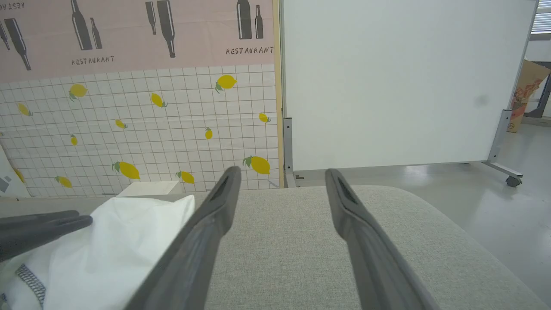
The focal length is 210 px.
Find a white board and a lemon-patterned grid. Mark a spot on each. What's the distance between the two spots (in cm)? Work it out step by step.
White board: pixel (402, 65), depth ≈ 94.1 cm
Lemon-patterned grid: pixel (138, 131), depth ≈ 88.2 cm
Difference in the image plane ≈ 119.4 cm
Depth difference = 94.1 − 88.2 = 5.9 cm
Distance = √(difference in the image plane² + depth difference²) = √(119.4² + 5.9²) = 119.5 cm
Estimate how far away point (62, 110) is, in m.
0.845
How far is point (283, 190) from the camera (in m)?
0.438
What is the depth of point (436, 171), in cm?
120.0
